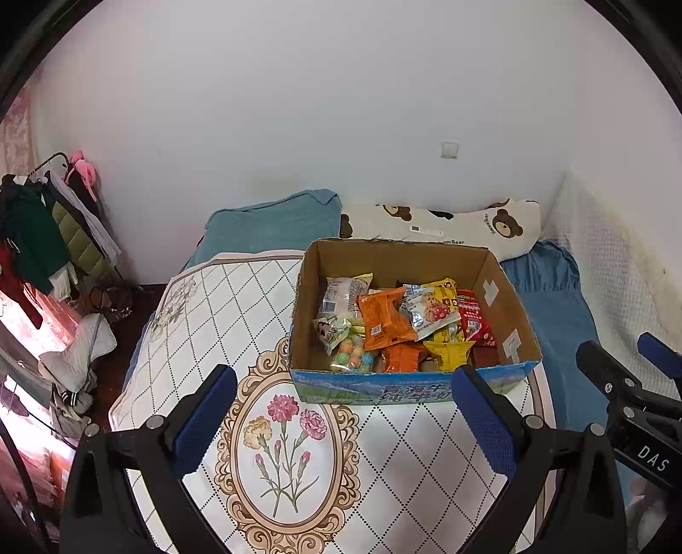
(1) Which object has the greater depth, the open cardboard box at pixel x=508, y=307 or the blue pillow at pixel x=273, y=226?
A: the open cardboard box B: the blue pillow
Solution: B
(2) Which object has the greater depth, the white table at pixel x=239, y=307 or the surface at x=190, y=175?
A: the surface at x=190, y=175 B: the white table at pixel x=239, y=307
Solution: A
(3) Which object has the greater depth, the surface at x=164, y=158 or the surface at x=216, y=443?
A: the surface at x=216, y=443 B: the surface at x=164, y=158
Solution: B
(4) I want to know how far the open cardboard box at pixel x=508, y=307 is from the blue pillow at pixel x=273, y=226.
A: 108.3 cm B: 165.1 cm
Solution: A
(5) How far from the camera would you say the surface at x=132, y=210 is?
A: 423.2 cm B: 225.5 cm C: 120.1 cm D: 794.3 cm
Solution: C
(6) Work out how far the surface at x=243, y=231 is from the camera's viewpoint.
A: 118.6 cm B: 61.7 cm
Solution: A
(7) What is the depth value of the surface at x=529, y=189?
A: 116.4 cm B: 58.9 cm C: 82.8 cm
Solution: A
(8) Does the gap between the lens and the surface at x=536, y=177 exceed 46 cm?
A: No B: Yes
Solution: B
